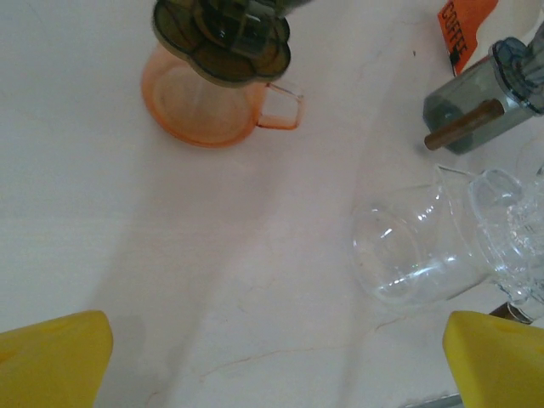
To nudge the orange server with the gripper, which way should the gripper head, right or left, from the camera's view? left
Should someone who says the orange server appears right of the gripper in the wrist camera view be corrected? yes
